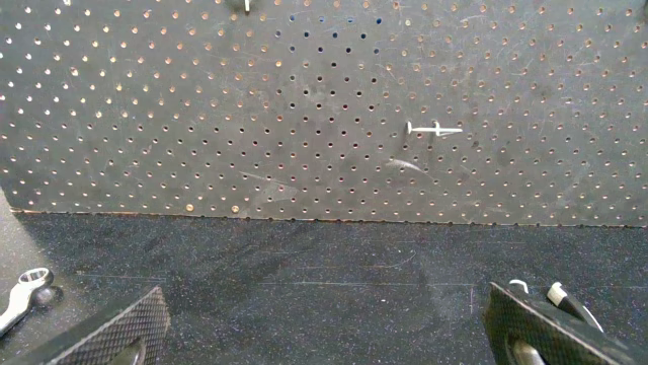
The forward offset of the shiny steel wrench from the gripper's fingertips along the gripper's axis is 14 centimetres.
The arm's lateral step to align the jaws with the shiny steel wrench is 26 centimetres left.
